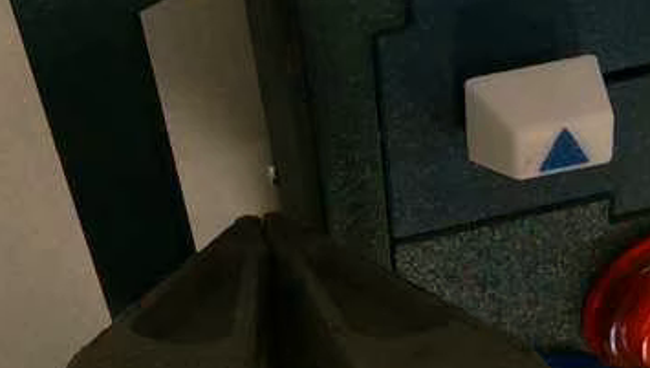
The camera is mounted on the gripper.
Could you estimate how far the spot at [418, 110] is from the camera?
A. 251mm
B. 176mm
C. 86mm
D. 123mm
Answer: D
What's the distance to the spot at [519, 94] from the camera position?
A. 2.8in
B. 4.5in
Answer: B
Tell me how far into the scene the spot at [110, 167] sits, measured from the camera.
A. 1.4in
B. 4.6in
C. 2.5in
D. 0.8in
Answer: B
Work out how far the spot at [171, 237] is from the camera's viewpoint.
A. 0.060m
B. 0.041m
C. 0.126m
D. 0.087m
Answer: C
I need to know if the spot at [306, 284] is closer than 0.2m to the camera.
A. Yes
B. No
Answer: A
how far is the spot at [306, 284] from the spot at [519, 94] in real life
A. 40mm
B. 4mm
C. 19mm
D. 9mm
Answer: A
